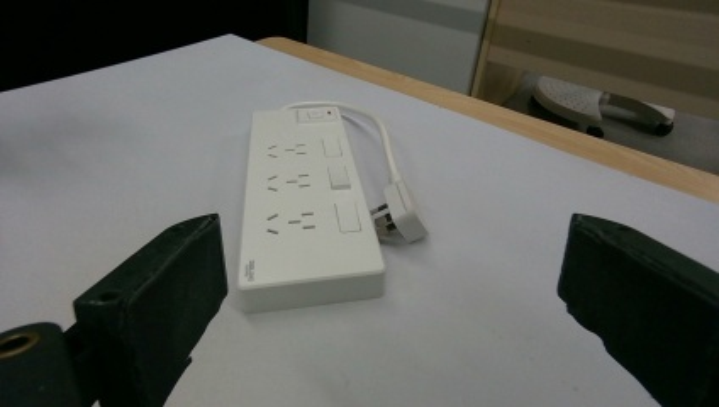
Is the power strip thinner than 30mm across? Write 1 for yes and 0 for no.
0

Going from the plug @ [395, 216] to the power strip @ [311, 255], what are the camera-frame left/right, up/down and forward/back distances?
Left by 53mm; down by 23mm; back by 21mm.

